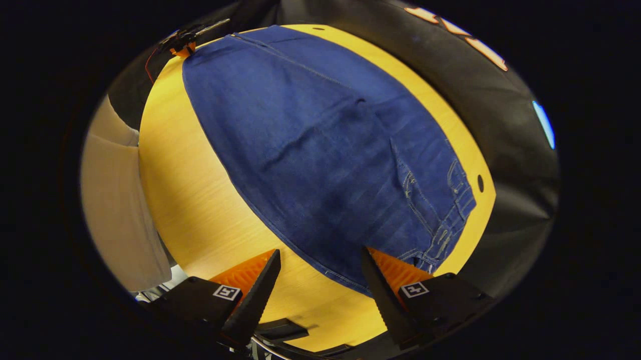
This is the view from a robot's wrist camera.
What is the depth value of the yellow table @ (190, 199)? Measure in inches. 5.5 in
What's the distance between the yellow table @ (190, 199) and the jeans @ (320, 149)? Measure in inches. 6.7 in
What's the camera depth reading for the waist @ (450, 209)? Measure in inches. 8.3 in
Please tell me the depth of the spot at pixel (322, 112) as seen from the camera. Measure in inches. 7.5 in
